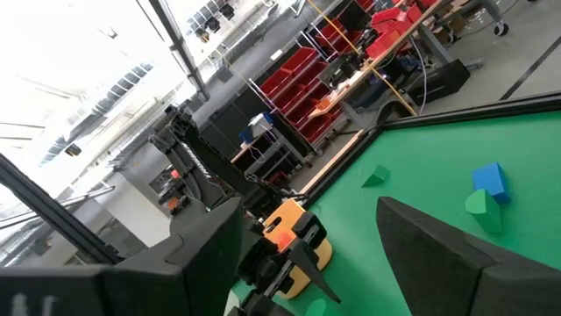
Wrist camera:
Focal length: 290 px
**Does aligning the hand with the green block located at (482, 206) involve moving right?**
yes

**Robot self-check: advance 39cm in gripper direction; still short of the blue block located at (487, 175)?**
no

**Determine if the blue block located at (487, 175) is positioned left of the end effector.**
no

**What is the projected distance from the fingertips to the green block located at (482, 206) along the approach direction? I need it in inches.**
6.1in

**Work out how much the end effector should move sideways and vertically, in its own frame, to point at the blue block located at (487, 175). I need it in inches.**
9.2in right, 3.2in down

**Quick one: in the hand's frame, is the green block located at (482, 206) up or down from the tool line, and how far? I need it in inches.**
3.5in down

